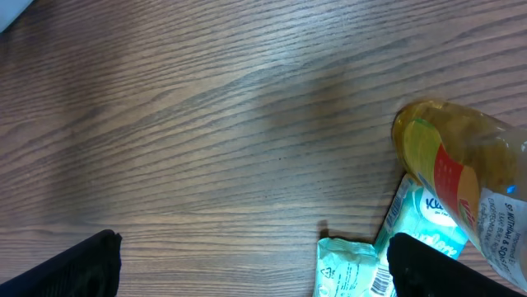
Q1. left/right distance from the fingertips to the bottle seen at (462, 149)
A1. Around 8.7 cm to the right.

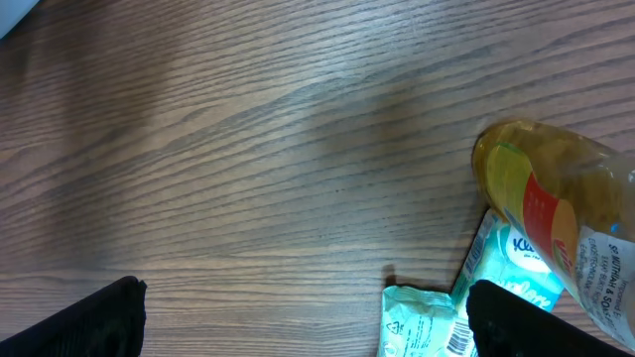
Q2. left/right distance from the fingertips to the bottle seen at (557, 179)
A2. Around 8.8 cm to the right.

